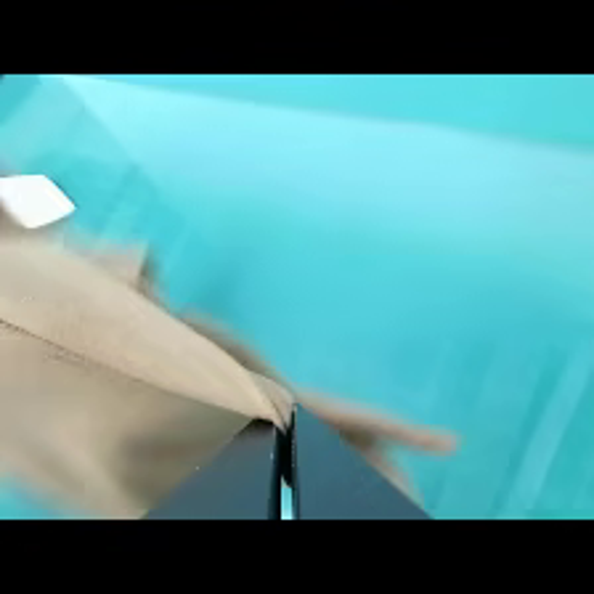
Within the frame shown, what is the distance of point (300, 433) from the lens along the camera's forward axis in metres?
0.146

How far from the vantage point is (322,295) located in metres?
0.521

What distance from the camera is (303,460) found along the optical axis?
0.419 feet

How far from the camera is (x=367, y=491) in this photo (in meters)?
0.115
